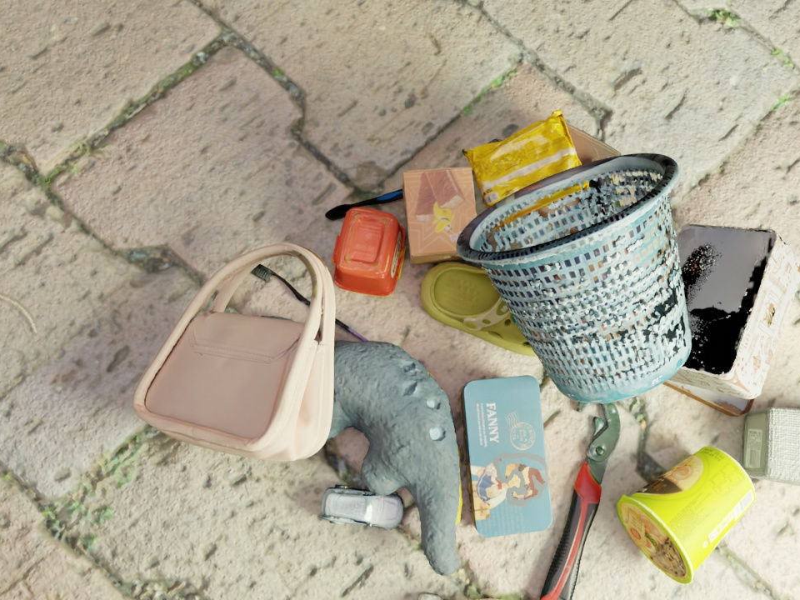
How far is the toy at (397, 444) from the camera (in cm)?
83.4
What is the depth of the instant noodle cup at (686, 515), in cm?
84.4
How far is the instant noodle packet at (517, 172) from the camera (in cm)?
87.7
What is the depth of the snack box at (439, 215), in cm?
87.8
